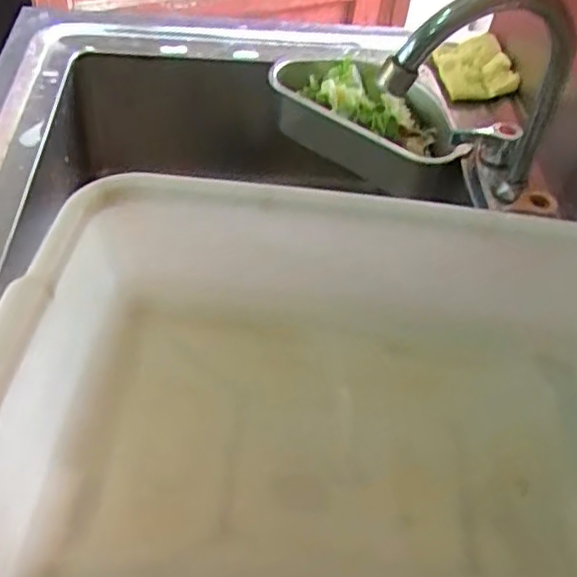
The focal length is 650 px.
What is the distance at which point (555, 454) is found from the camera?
42.3 centimetres

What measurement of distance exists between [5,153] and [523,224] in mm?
441

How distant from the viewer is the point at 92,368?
41.9 cm

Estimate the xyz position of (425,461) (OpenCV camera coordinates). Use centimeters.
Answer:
(8.7, 11.0, 41.7)

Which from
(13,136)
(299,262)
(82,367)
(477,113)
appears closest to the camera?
(82,367)

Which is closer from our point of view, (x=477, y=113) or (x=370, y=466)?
(x=370, y=466)

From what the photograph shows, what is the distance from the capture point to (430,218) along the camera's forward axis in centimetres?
43.5

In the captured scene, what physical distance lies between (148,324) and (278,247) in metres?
0.107

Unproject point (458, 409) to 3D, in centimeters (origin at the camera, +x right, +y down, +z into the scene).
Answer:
(11.2, 8.0, 43.5)

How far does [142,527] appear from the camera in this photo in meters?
0.381

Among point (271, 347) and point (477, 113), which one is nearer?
point (271, 347)

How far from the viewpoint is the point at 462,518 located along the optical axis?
0.400 m

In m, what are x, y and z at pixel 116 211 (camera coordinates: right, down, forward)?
(-0.115, -0.051, 0.426)

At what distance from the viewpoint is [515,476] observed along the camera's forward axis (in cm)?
41.6

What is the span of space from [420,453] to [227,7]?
1.206 metres

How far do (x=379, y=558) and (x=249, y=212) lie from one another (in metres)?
0.232

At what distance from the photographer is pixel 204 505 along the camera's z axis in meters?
0.395

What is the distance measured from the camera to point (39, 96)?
0.635 m

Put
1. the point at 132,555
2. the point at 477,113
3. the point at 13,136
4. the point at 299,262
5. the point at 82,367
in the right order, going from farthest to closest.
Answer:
the point at 477,113 → the point at 13,136 → the point at 299,262 → the point at 82,367 → the point at 132,555

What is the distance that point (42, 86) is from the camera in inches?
25.31

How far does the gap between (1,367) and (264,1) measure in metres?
1.279

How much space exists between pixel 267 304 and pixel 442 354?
0.127m

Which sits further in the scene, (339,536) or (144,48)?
(144,48)
